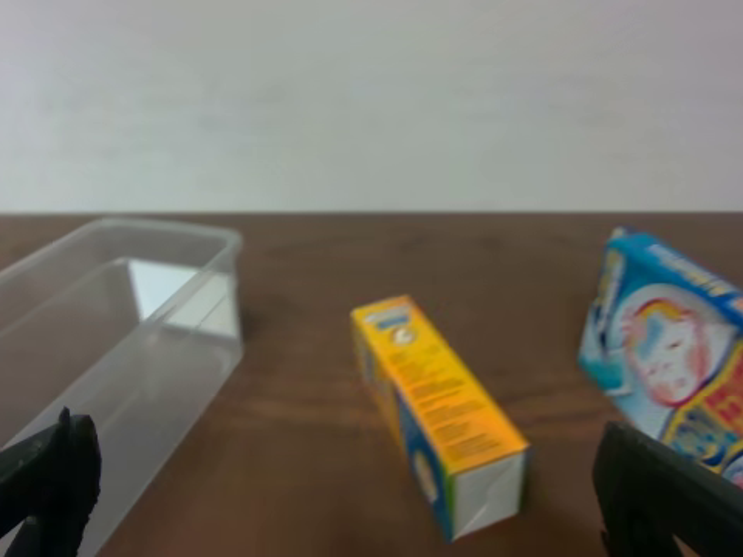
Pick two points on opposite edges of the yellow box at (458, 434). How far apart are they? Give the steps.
Real size ≈ 14.6 cm
Edge pixels: (389, 300), (501, 517)
Size in pixels = sqrt((501 - 389)^2 + (517 - 300)^2) = 244 px
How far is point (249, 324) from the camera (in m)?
0.43
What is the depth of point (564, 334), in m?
0.40
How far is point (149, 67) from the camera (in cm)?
55.1
